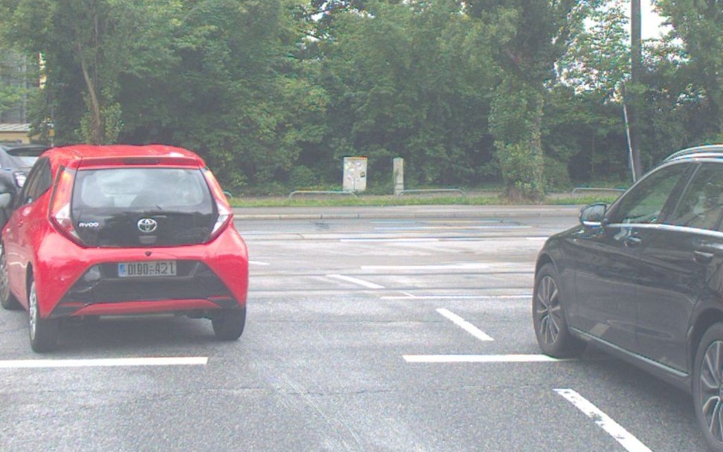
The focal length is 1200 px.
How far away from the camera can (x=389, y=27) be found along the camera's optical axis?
36560 millimetres

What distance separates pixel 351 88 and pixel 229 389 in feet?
103

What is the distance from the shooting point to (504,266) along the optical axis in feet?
47.6

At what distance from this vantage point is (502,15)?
29.2 meters

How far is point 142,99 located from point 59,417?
30.9m

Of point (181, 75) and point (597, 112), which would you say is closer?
point (181, 75)

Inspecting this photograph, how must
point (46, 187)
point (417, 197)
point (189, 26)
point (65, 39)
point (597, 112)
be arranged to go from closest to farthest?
point (46, 187) → point (65, 39) → point (417, 197) → point (189, 26) → point (597, 112)

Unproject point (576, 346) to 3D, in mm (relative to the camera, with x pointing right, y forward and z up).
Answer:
(1474, 8320, -785)

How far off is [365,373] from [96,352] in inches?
84.5

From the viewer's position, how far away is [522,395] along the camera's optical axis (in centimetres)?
744

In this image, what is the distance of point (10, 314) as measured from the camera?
10722mm

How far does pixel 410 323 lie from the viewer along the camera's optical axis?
10180mm

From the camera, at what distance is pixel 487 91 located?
38004 mm

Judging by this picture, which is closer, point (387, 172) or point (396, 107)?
point (396, 107)

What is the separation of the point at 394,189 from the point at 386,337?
2808 centimetres

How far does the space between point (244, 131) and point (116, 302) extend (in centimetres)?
2949

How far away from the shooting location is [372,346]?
9.10 metres

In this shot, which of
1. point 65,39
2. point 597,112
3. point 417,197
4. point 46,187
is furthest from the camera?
point 597,112

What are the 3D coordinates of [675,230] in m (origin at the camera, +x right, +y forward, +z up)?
(1.86, 7.18, -0.02)

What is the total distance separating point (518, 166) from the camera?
31.7m

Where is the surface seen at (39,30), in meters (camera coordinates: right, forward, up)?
(-9.67, 35.50, 5.56)

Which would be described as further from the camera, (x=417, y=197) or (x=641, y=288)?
(x=417, y=197)

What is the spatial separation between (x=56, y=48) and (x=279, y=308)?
26908 millimetres
